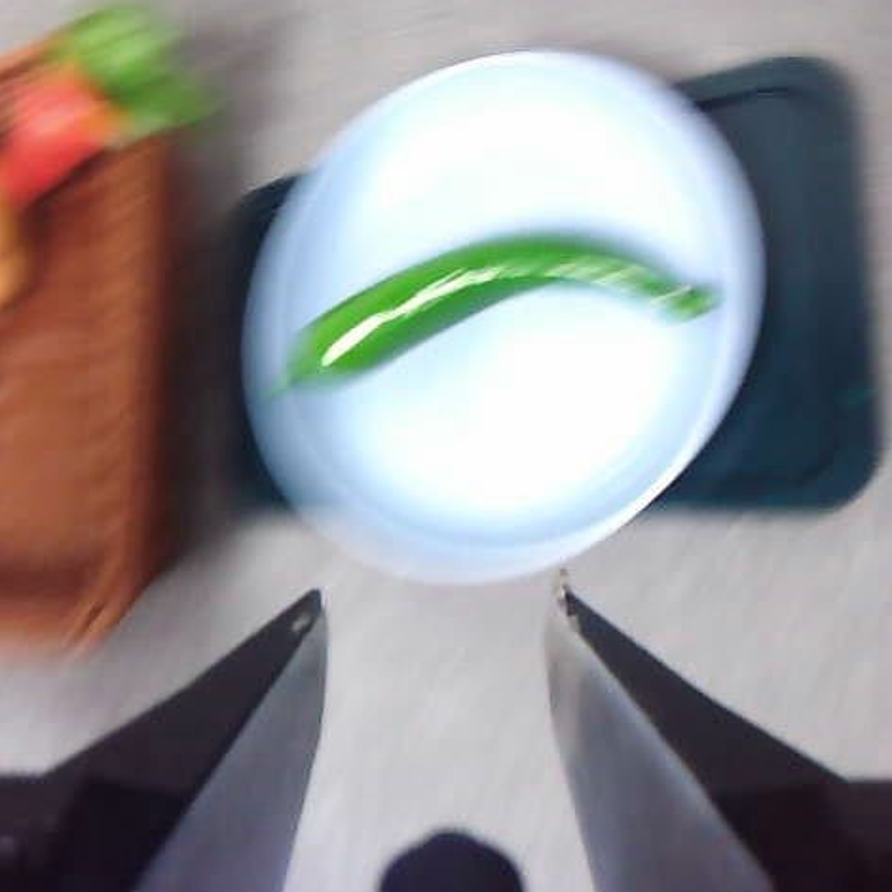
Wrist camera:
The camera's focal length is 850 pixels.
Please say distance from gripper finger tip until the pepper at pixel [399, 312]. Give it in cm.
~22.4 cm
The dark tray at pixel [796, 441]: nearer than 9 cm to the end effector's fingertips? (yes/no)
no
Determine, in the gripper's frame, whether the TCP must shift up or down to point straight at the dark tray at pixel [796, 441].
down
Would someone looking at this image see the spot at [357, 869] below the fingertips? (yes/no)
yes
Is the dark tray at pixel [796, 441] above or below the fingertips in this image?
above
